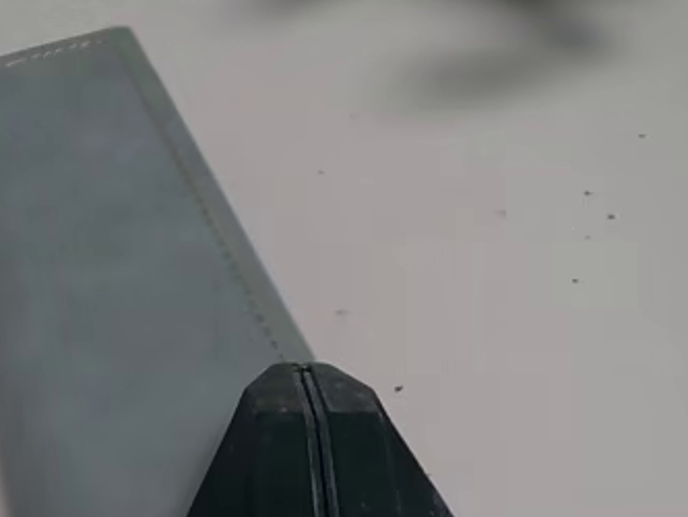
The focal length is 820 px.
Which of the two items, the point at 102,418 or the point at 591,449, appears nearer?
the point at 102,418

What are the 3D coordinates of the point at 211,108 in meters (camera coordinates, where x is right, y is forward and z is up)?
(-0.041, 0.250, 0.045)

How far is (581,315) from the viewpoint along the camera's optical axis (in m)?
0.192

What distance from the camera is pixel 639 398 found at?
175 mm

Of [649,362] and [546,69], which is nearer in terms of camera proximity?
[649,362]

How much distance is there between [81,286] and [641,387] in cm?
11.7

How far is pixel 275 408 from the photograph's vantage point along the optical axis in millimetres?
102

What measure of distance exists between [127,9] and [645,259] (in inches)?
7.76

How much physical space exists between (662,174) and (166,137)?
13.8 centimetres

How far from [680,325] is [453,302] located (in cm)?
5.0

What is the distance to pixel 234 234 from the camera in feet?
0.504

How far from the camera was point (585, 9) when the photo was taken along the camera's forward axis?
31.1cm

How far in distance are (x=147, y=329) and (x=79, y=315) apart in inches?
0.52

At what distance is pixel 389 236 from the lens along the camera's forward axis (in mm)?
209

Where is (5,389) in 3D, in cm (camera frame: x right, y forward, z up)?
(-5.7, 13.0, -2.2)

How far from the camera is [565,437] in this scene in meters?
0.166

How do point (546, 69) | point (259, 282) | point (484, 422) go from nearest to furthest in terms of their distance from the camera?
point (259, 282)
point (484, 422)
point (546, 69)

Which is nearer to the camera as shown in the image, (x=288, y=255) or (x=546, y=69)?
(x=288, y=255)

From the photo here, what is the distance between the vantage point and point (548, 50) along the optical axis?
287mm

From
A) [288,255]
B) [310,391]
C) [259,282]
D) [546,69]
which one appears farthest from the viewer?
[546,69]

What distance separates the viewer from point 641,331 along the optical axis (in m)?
0.189

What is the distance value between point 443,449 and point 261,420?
7.1 cm

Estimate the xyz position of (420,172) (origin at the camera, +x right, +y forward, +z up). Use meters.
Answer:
(0.020, 0.231, 0.023)
